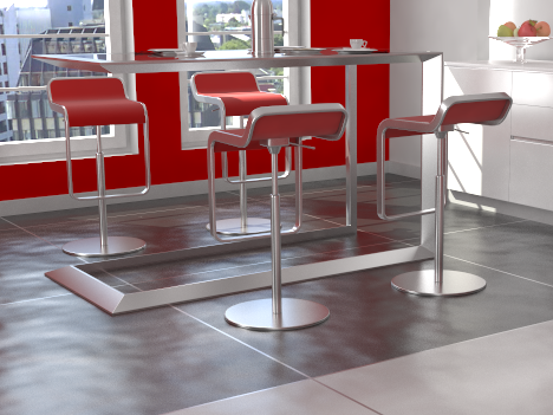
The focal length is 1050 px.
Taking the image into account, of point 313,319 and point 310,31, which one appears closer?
point 313,319

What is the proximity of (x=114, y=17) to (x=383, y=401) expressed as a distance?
4.05 metres

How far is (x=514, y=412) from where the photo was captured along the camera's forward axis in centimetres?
313

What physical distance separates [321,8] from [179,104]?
1.26 metres

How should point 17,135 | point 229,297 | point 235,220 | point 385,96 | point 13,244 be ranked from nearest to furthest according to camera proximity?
1. point 229,297
2. point 13,244
3. point 235,220
4. point 17,135
5. point 385,96

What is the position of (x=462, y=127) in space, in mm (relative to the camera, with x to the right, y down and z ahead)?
(1132, -489, 6311)

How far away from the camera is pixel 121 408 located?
326cm

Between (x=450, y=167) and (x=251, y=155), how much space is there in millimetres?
1441

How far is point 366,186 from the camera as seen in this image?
720cm

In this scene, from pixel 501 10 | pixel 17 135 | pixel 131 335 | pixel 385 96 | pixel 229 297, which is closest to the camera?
pixel 131 335

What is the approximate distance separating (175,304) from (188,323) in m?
0.28

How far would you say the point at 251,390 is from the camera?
3.38 m

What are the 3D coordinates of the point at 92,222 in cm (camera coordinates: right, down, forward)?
(-104, 9, 610)

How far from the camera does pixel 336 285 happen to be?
4628 millimetres

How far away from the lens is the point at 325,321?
13.5ft

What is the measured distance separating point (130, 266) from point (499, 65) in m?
2.44

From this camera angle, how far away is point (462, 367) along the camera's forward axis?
354 cm

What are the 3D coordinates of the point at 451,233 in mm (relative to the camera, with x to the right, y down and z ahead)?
(955, 142, 5645)

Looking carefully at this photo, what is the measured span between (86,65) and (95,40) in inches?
95.8

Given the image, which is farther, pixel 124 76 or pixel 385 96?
pixel 385 96

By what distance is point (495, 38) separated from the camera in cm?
613

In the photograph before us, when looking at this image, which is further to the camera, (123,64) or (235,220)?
(235,220)

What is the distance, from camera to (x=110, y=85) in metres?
5.54
